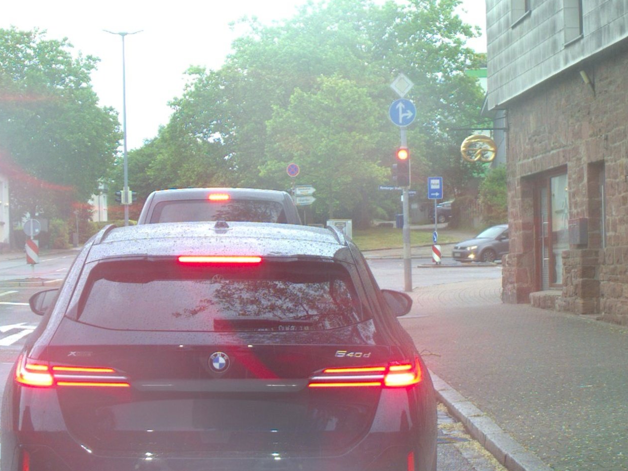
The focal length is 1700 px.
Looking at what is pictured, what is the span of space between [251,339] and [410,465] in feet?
2.59

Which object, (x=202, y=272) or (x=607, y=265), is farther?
(x=607, y=265)

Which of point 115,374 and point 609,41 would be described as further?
point 609,41

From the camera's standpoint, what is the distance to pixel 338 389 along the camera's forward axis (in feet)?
21.9

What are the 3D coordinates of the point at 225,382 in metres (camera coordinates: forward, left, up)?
(6.60, 0.34, -0.57)

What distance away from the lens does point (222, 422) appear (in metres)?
6.57

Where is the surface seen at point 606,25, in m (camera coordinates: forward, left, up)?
(21.43, -3.68, 2.63)

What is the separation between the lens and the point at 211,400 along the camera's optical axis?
21.7ft

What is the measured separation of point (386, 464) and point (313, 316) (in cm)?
64

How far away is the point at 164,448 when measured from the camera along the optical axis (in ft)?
22.0

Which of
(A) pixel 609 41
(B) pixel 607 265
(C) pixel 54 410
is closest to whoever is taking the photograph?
(C) pixel 54 410

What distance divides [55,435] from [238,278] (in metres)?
0.94

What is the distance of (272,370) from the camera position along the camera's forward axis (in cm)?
660

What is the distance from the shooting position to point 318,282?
22.1ft

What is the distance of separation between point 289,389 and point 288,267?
485 millimetres

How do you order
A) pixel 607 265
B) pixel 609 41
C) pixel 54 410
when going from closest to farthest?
pixel 54 410 < pixel 609 41 < pixel 607 265

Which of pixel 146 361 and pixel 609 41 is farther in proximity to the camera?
pixel 609 41

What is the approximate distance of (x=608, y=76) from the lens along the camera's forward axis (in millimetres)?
22478

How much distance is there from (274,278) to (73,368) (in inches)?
34.1

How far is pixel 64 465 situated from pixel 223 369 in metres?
0.72

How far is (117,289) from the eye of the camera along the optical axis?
21.8ft

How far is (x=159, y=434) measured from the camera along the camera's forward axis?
6.60 m

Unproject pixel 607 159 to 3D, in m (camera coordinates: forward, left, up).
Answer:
(22.62, -3.90, 1.00)
